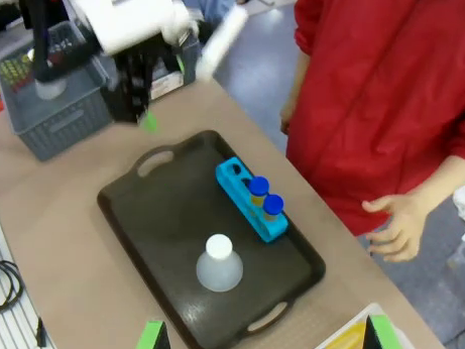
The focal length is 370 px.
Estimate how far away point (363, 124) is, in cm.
63.0
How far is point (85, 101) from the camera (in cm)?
65.2
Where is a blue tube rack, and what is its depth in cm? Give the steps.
Pixel: (233, 175)
Edge pixels: (222, 162), (280, 235)
Span in the image = sqrt((280 - 222)**2 + (235 - 162)**2) = 93 px
Real span ~ 17.4 cm
Depth = focal length * real span / span in the image = 370 * 17.4 / 93 = 69.2 cm
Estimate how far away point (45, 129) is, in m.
0.638
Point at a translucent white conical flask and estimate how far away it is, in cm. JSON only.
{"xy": [219, 266], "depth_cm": 56.4}
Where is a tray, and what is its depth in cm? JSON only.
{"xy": [167, 205], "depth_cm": 70.1}
